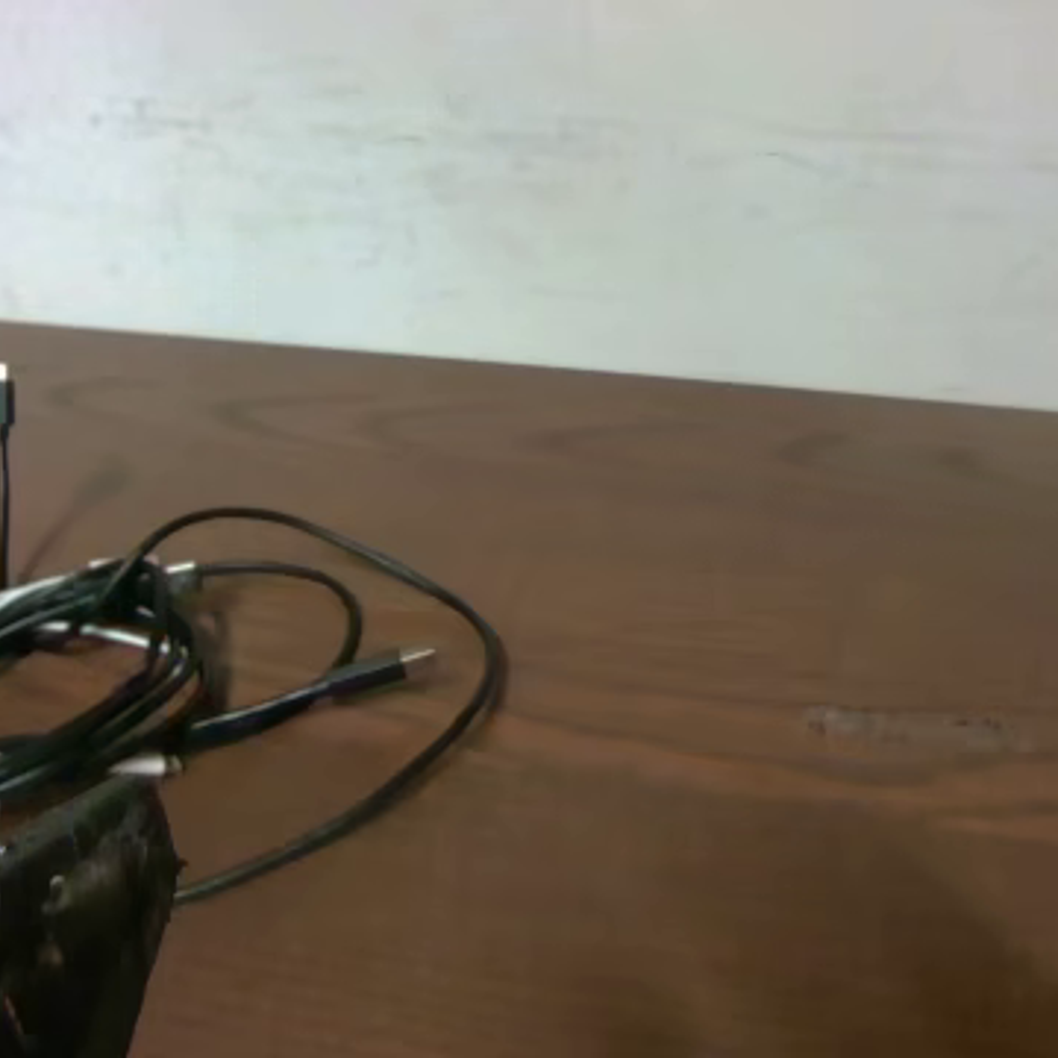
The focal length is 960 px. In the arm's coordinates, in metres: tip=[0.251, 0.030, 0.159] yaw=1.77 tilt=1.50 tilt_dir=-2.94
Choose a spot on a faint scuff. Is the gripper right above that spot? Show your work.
Faint scuff: pixel (903, 724)
Going straight down, the gripper lands: below the image
Error right in the image ~ 0.100 m
Error up in the image ~ 0.207 m
Image right, in the arm's axes = (cos(yaw), sin(yaw)) = (cos(1.77), sin(1.77)) = (-0.198, 0.980)
Image up, in the arm's axes = (-sin(yaw), cos(yaw)) = (-0.980, -0.198)
Move = error right * image right + error up * image up = 0.100 * (-0.198, 0.980) + 0.207 * (-0.980, -0.198) = (-0.223, 0.057) m
Target = tip + move = (0.251, 0.030) + (-0.223, 0.057) = (0.028, 0.087) m
Length of the move = sqrt((-0.223)**2 + 0.057**2) = 0.230 m
Lined up (within 0.02 m)? 0.230 >= 0.02, so no
